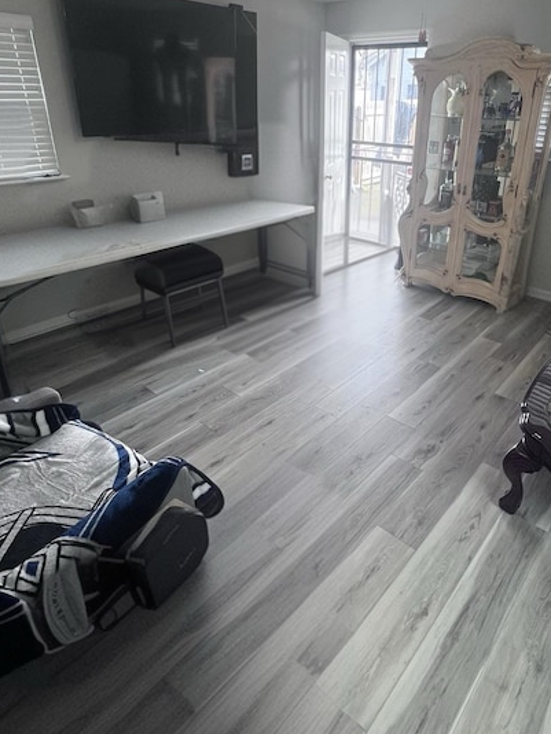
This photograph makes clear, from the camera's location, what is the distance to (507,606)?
157 cm

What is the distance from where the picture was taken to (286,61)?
12.0ft

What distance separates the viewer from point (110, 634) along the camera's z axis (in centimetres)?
162

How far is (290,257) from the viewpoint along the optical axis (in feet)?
13.0

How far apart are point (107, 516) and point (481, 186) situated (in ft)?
11.1

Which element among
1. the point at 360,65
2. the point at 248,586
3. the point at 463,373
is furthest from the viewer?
the point at 360,65

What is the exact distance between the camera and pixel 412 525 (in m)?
1.85

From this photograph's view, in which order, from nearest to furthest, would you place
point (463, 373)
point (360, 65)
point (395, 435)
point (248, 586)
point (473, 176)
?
1. point (248, 586)
2. point (395, 435)
3. point (463, 373)
4. point (473, 176)
5. point (360, 65)

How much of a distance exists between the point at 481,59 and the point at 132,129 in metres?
2.41

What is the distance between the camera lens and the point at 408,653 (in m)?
1.49

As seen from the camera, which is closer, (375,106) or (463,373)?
(463,373)

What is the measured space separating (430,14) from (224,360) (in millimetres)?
3243

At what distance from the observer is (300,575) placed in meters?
1.72

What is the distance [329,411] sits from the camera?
2465 mm

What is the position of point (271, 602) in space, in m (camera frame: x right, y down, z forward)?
(0.00, 0.75, 1.65)

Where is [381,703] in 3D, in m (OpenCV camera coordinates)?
(0.30, 0.90, 1.39)

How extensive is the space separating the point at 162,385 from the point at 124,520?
1485mm

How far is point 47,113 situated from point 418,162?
8.60ft

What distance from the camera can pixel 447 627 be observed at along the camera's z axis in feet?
5.05

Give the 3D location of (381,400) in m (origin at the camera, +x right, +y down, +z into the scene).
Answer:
(0.58, 0.16, 2.53)

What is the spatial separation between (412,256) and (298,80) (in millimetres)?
1861

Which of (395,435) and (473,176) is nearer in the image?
(395,435)

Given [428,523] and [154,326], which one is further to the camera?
[154,326]
